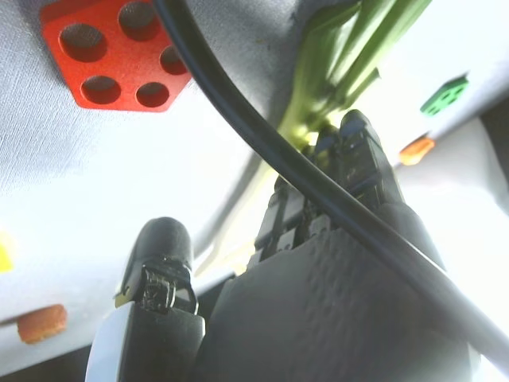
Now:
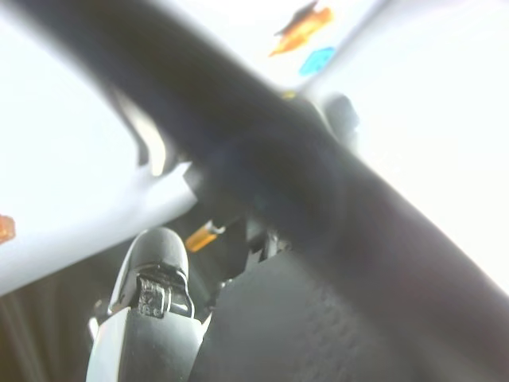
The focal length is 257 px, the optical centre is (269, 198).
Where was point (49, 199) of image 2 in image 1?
[102, 295]
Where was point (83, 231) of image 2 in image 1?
[86, 328]
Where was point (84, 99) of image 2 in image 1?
[200, 226]
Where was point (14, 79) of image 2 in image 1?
[180, 214]
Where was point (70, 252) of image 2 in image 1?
[53, 349]
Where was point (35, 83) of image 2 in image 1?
[187, 216]
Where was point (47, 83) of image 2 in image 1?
[192, 216]
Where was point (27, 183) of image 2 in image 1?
[106, 280]
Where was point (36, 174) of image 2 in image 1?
[118, 274]
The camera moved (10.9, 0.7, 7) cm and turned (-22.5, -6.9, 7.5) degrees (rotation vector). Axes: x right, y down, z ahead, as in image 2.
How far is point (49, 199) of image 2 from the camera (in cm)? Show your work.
Same point in image 1: (102, 295)
Lens distortion: small
Corrected for the turn = (102, 295) rotated by (22.5, 6.9, -7.5) degrees = (159, 203)
Disparity in x = 159 - 49 = 110 px
Pixels from centre = 159 - 269 = -110 px
Depth = (focal length * move right - pixels from centre * move ahead) / disparity = (257 * 10.9 - (-110) * 7) / 110 = (2801.3 - (-770)) / 110 = 3571.3 / 110 = 32.5 cm
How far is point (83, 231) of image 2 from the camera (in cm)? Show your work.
Same point in image 1: (86, 328)
Lens distortion: small
Corrected for the turn = (86, 328) rotated by (22.5, 6.9, -7.5) degrees = (155, 230)
Disparity in x = 155 - 83 = 72 px
Pixels from centre = 155 - 269 = -114 px
Depth = (focal length * move right - pixels from centre * move ahead) / disparity = (257 * 10.9 - (-114) * 7) / 72 = (2801.3 - (-798)) / 72 = 3599.3 / 72 = 50.0 cm
